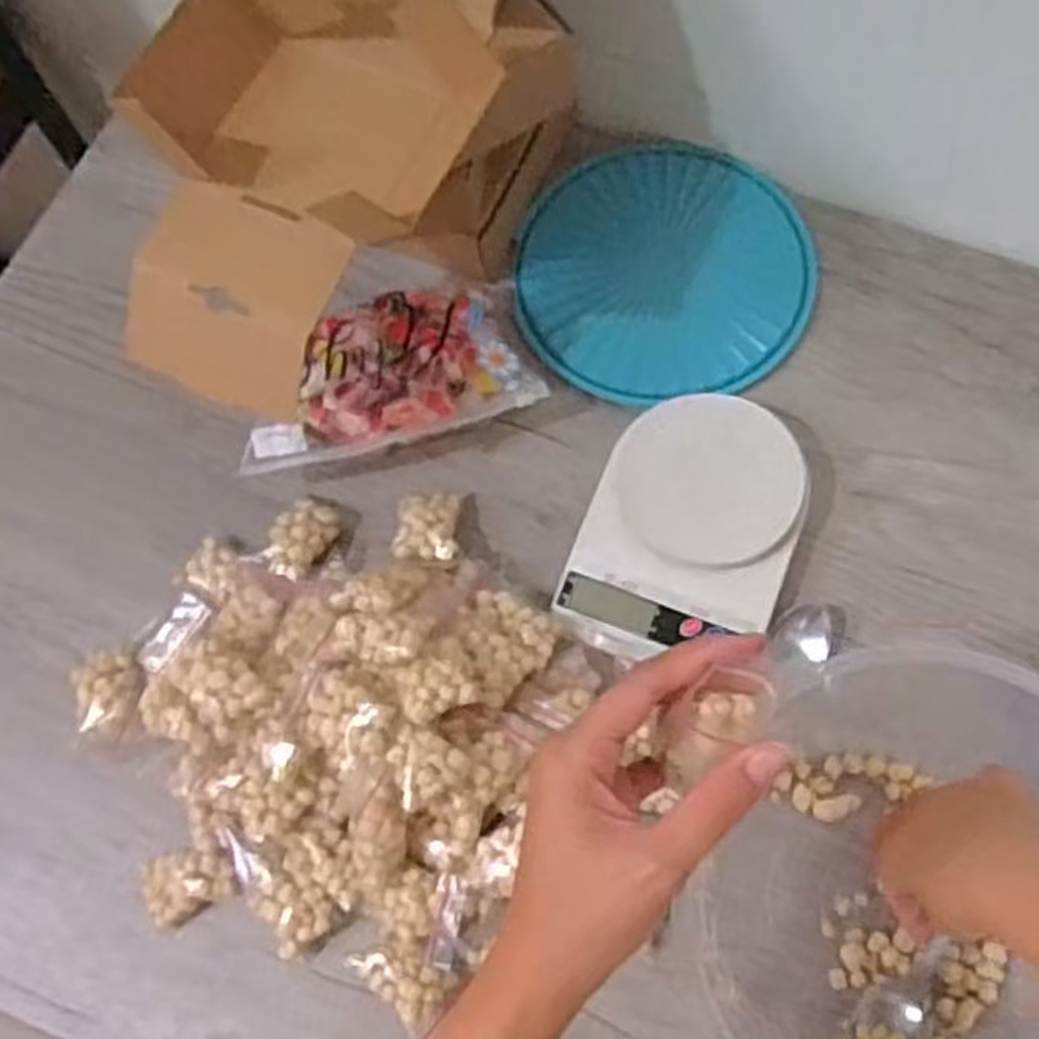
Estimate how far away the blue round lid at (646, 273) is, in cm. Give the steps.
Opposite edges: (511, 273), (819, 273)
True size: about 21.3 cm
Size in the image = 819 - 511 = 308 px
Focal length: about 1040 px
Distance from the camera = focal length * true size / size in the image = 1040 * 21.3 / 308 = 71.9 cm
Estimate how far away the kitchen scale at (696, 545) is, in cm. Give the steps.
Opposite edges: (739, 395), (635, 661)
True size: about 17.9 cm
Size in the image = sqrt((739 - 635)^2 + (661 - 395)^2) = 286 px
Distance from the camera = focal length * true size / size in the image = 1040 * 17.9 / 286 = 65.1 cm
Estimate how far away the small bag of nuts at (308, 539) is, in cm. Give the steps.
Opposite edges: (332, 504), (271, 572)
True size: about 5.8 cm
Size in the image = sqrt((332 - 271)^2 + (572 - 504)^2) = 91 px
Distance from the camera = focal length * true size / size in the image = 1040 * 5.8 / 91 = 66.3 cm
